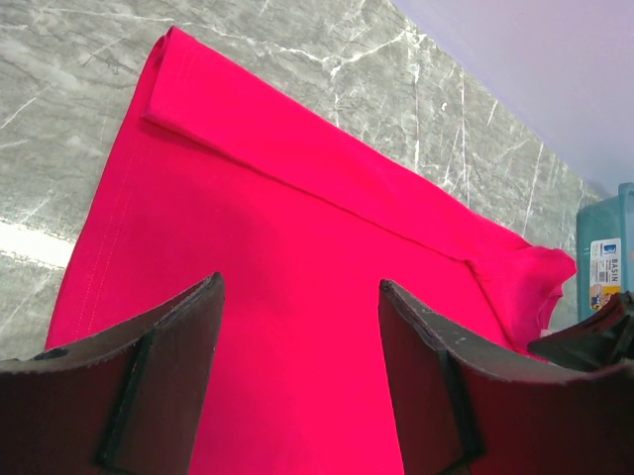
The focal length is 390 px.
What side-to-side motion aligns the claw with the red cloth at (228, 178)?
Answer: For the fingers to line up with the red cloth, the hand should shift 70 mm to the left.
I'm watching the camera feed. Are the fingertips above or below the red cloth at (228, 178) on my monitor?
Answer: The fingertips appear below the red cloth at (228, 178) in the photo.
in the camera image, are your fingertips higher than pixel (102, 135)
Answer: No.
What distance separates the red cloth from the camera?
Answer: The range from the camera to the red cloth is 328 mm.
